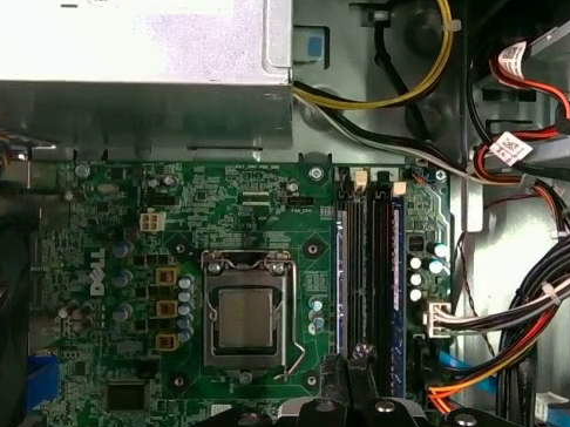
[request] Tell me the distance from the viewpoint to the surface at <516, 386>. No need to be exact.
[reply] It's 22 cm away.
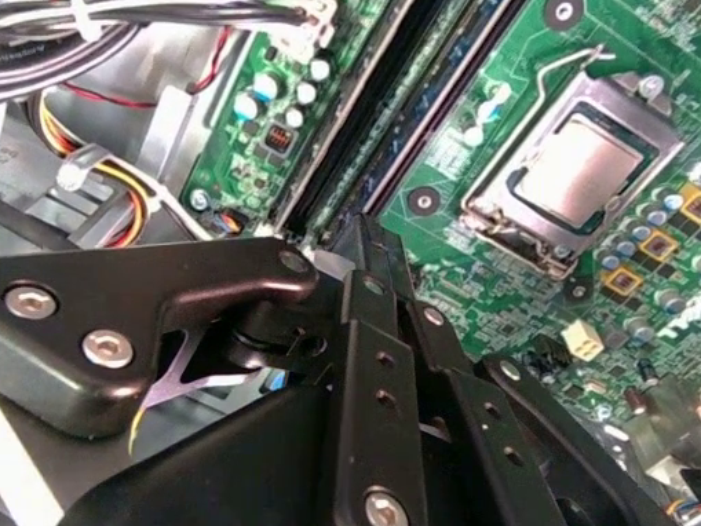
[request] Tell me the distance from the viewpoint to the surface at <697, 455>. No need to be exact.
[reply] It's 22 cm away.
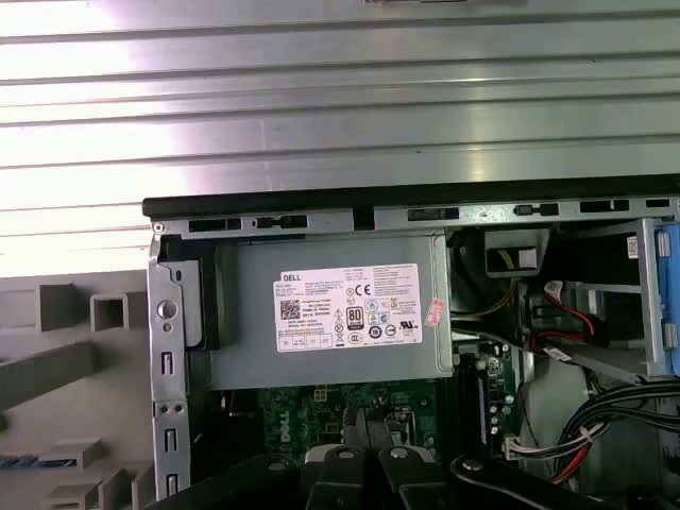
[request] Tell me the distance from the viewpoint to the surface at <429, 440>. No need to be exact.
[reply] It's 36 cm away.
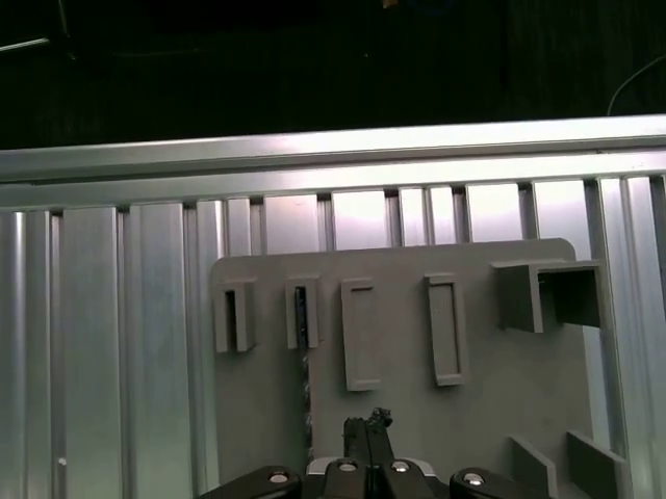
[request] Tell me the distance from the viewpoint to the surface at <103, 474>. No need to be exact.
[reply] It's 23 cm away.
